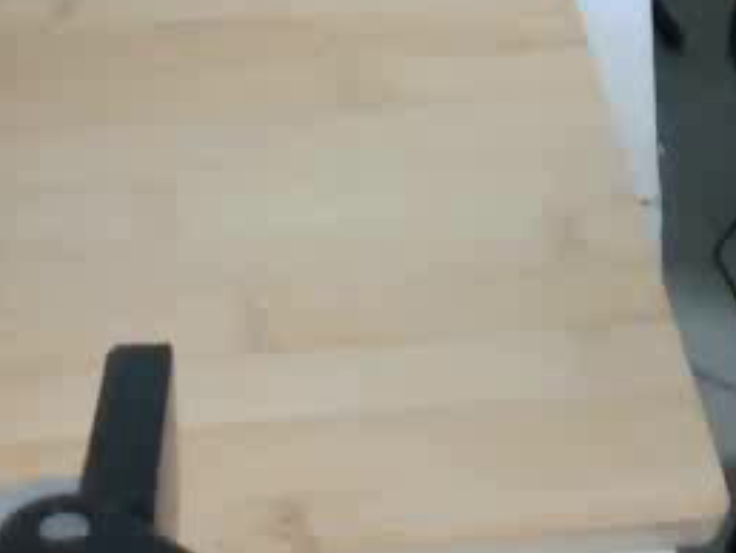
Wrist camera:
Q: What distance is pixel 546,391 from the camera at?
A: Looks like 55.5 centimetres.
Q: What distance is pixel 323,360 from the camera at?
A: Looks like 55.2 centimetres.
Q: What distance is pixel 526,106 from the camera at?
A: Looks like 62.4 centimetres.
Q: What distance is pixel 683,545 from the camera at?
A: Looks like 54.5 centimetres.
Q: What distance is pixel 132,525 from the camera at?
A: Looks like 13.8 centimetres.
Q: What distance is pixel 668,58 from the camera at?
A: Looks like 149.3 centimetres.
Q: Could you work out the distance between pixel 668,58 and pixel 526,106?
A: approx 90.1 centimetres
